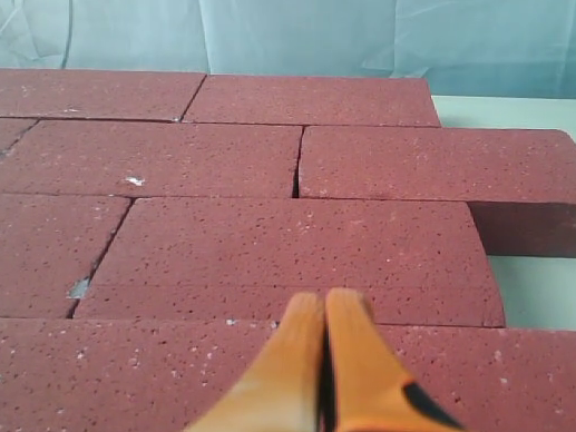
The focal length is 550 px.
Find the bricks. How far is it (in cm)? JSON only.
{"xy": [298, 248], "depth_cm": 34.9}
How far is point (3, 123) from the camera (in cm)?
49.5
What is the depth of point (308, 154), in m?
0.452
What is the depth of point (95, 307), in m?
0.305
